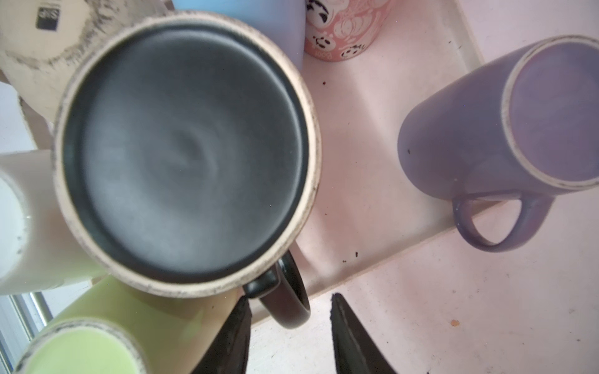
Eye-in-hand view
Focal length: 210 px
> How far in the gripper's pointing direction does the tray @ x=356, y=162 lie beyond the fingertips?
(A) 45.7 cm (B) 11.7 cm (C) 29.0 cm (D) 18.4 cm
(B)
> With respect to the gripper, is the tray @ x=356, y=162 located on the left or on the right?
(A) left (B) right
(B)
